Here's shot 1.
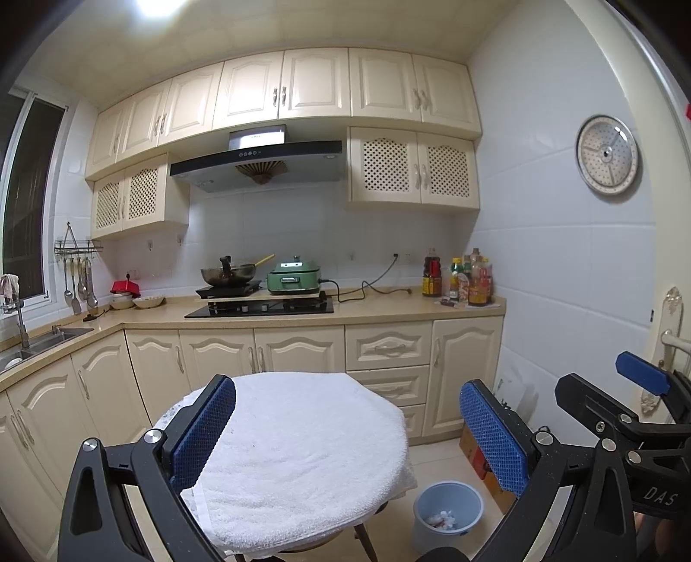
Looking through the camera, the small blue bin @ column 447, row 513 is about 0.85 m away.
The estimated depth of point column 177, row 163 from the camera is 1.23 m.
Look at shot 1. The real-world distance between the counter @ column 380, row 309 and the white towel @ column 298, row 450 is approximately 1.01 m.
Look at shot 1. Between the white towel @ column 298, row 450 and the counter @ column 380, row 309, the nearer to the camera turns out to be the white towel.
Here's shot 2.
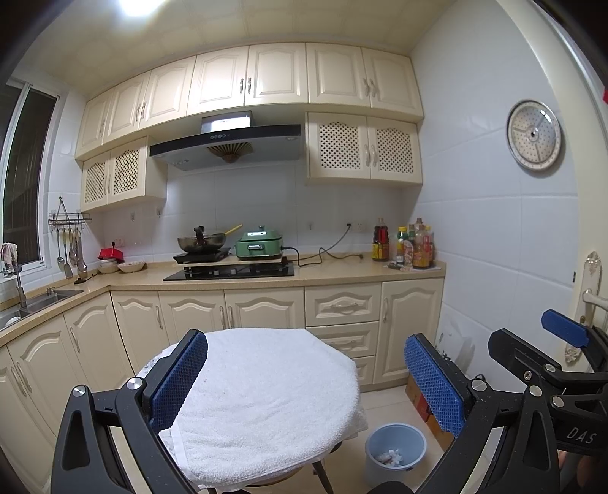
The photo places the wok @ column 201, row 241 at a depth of 1.42 m.
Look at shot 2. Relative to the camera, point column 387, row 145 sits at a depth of 1.48 m.
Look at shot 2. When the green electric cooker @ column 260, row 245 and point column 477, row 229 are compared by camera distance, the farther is the green electric cooker @ column 260, row 245.
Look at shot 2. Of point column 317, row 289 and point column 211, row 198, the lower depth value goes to point column 317, row 289.
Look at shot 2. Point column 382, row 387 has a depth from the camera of 1.42 m.
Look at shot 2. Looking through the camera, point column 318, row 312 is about 1.34 m away.
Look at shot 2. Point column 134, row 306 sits 1.27 m from the camera.
